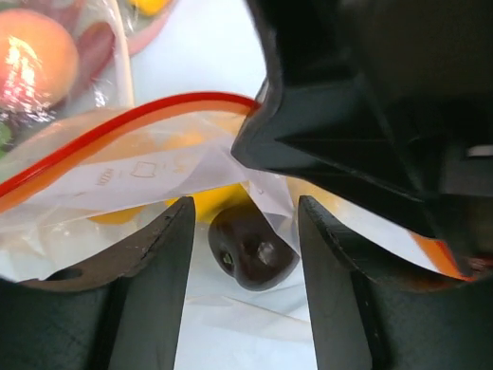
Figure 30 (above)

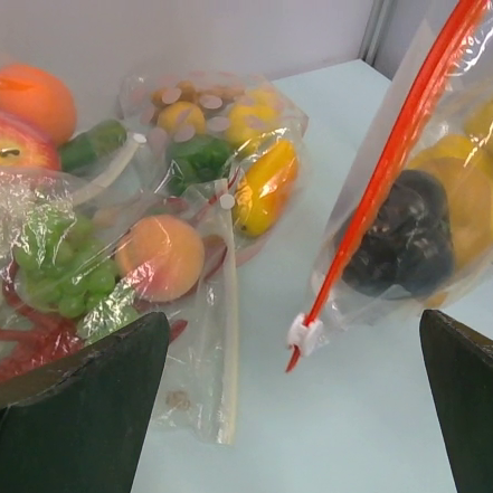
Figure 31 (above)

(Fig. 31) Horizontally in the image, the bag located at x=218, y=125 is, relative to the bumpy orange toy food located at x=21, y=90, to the right.
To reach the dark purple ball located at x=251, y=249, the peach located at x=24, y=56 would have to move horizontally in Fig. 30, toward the right.
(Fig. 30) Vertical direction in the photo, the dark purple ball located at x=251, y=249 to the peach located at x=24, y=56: up.
